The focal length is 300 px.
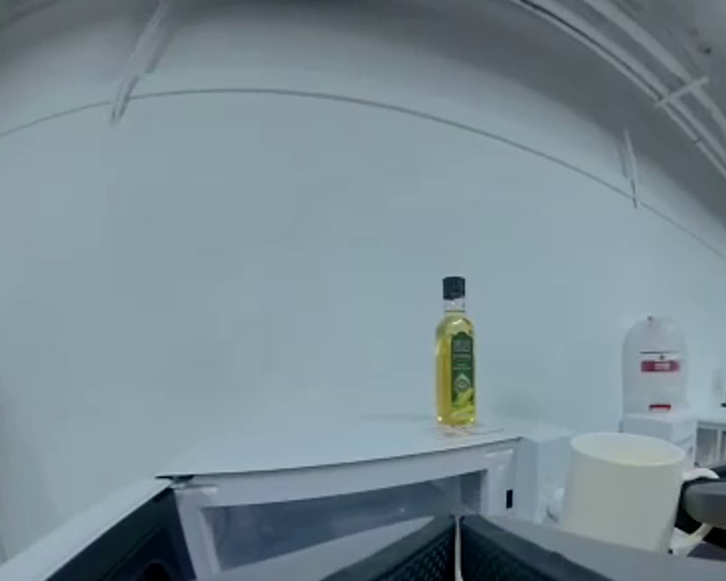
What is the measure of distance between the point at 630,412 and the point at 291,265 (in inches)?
63.40

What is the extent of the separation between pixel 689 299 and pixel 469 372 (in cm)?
226.7

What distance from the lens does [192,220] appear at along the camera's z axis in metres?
0.978

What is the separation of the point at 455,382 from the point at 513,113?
1558 mm

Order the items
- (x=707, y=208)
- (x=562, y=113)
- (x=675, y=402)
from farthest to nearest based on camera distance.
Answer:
1. (x=707, y=208)
2. (x=562, y=113)
3. (x=675, y=402)

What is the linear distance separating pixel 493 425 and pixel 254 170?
106.9cm

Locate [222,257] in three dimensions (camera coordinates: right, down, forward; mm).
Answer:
(-433, -110, 958)

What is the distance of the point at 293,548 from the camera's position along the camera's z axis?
0.361m

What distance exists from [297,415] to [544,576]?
90.8 cm

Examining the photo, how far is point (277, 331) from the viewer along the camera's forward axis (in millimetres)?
921

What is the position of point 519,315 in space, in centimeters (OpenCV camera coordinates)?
(59.3, 7.5, 104.7)

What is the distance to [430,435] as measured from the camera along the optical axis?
30.1 cm

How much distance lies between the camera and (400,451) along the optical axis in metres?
0.243

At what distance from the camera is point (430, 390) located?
926 mm

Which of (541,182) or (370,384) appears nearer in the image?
(370,384)

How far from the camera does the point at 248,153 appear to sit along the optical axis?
3.490 feet

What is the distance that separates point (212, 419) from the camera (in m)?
0.831

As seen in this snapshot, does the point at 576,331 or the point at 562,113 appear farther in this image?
the point at 562,113

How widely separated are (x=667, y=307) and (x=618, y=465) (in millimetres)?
2033

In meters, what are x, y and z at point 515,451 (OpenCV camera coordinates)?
(0.158, 0.170, 0.258)

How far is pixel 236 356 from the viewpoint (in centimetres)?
88.8

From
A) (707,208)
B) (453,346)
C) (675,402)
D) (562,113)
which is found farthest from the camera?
(707,208)

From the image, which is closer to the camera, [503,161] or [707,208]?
[503,161]
